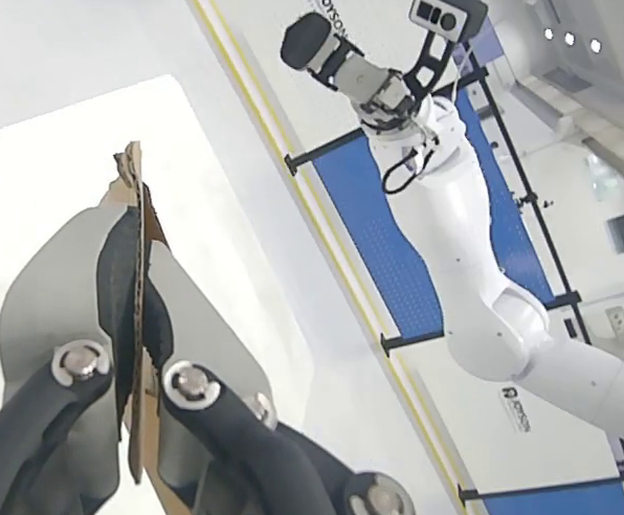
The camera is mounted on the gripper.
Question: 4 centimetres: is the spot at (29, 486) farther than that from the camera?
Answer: Yes

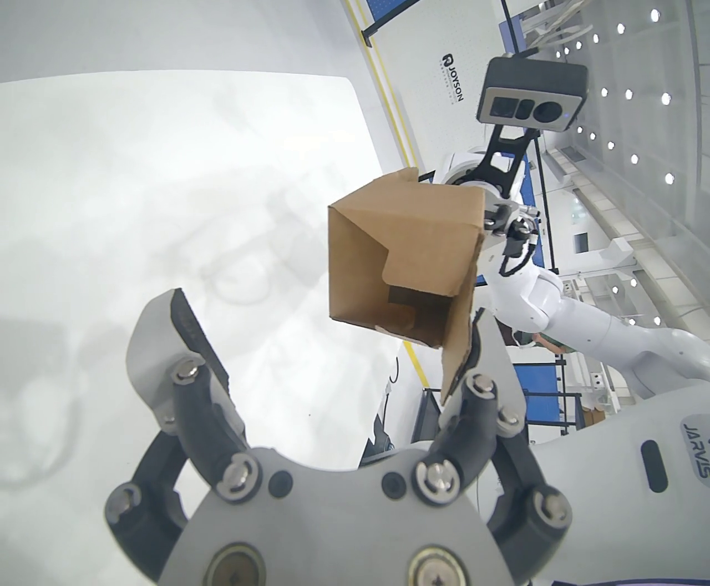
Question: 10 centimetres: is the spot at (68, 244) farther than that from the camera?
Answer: Yes

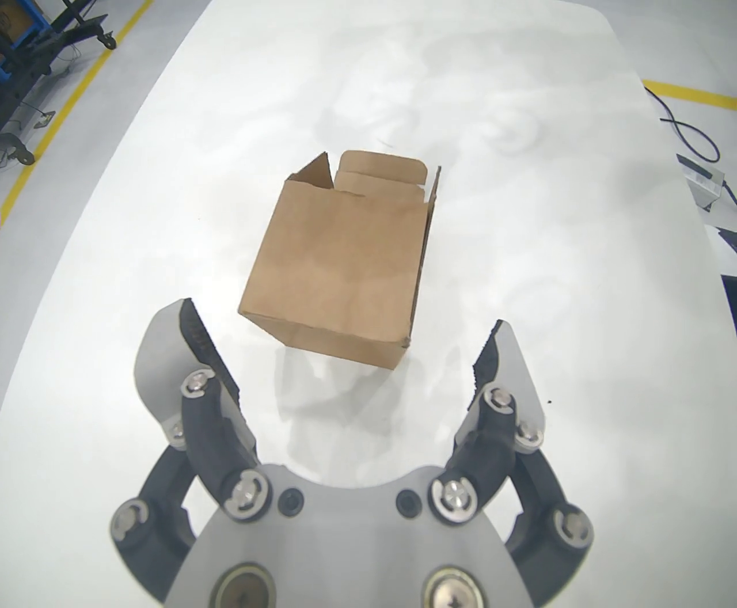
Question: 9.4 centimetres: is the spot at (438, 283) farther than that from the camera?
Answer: Yes

